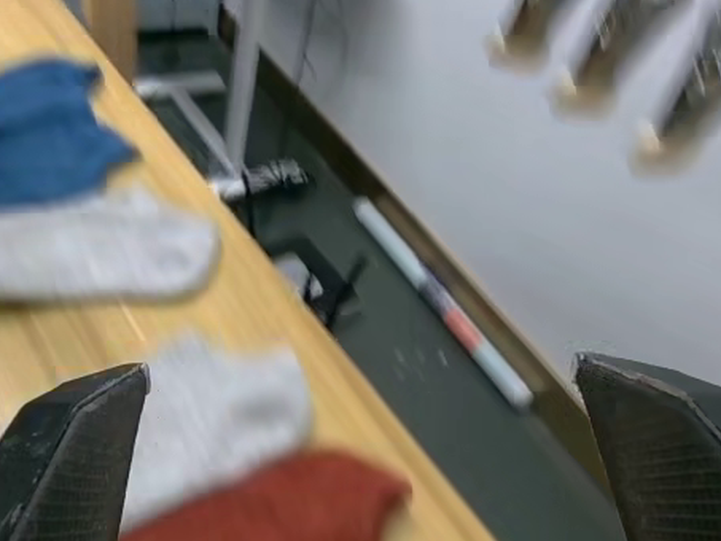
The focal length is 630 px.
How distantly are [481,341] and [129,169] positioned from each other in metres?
0.914

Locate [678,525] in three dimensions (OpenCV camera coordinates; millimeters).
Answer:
(39, 32, 77)

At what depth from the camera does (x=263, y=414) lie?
1.069ft

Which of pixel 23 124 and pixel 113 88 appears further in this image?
pixel 113 88

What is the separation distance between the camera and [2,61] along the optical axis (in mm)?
504

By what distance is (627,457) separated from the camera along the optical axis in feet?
0.298

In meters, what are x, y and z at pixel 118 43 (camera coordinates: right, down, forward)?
(-0.239, -0.225, 0.608)

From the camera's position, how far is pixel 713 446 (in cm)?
7.2

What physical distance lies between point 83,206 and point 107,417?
0.355m

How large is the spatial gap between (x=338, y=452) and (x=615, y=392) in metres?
0.242

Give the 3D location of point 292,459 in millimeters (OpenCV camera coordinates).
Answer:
(-35, 97, 314)

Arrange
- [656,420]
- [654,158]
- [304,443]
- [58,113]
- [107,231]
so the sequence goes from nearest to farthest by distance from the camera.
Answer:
1. [656,420]
2. [654,158]
3. [304,443]
4. [107,231]
5. [58,113]

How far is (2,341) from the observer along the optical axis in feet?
1.034

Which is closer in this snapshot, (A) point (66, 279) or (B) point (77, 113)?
(A) point (66, 279)

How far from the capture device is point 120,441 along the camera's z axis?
88 mm

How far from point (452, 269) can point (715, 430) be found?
1.245 metres

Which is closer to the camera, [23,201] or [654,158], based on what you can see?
[654,158]

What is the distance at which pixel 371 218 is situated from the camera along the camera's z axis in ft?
4.631

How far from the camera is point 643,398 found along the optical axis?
0.087 m

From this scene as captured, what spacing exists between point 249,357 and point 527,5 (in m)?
0.225

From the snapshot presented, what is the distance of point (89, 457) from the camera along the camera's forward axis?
0.075 meters

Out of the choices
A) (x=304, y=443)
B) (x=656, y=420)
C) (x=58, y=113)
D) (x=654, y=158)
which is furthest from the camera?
(x=58, y=113)

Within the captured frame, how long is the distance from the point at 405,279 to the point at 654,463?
129.9 centimetres
